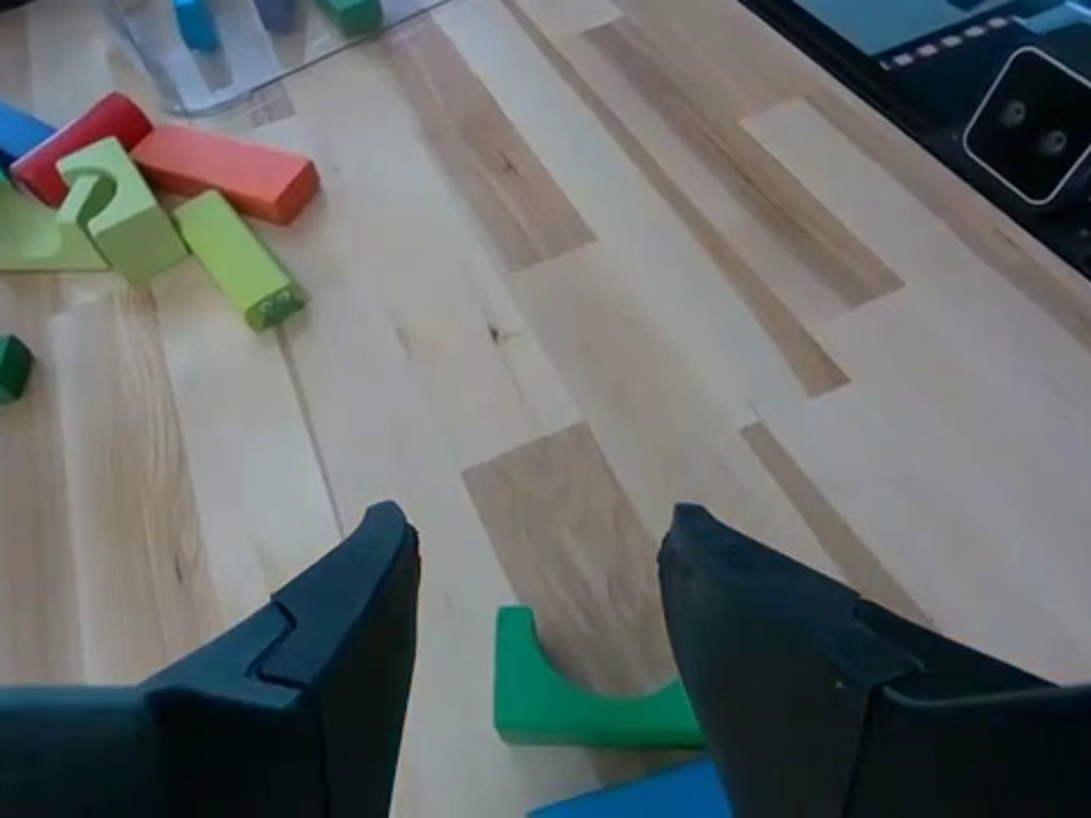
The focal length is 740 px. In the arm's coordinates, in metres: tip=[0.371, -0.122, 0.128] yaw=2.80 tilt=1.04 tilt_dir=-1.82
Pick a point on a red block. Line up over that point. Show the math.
Red block: at (114, 117)
Spot straight below the gripper: (566, 718)
Gap right in the picture: about -0.184 m
Gap up in the picture: about 0.268 m
Picture right, in the arm's axes = (cos(yaw), sin(yaw)) = (cos(2.80), sin(2.80)) = (-0.942, 0.335)
Picture up, in the arm's axes = (-sin(yaw), cos(yaw)) = (-0.335, -0.942)
Move = gap right * picture right + gap up * picture up = -0.184 * (-0.942, 0.335) + 0.268 * (-0.335, -0.942) = (0.084, -0.314) m
Target = tip + move = (0.371, -0.122) + (0.084, -0.314) = (0.455, -0.436) m
Length of the move = sqrt(0.084^2 + (-0.314)^2) = 0.325 m
Lined up before the move (within 0.02 m)? 0.325 >= 0.02, so no
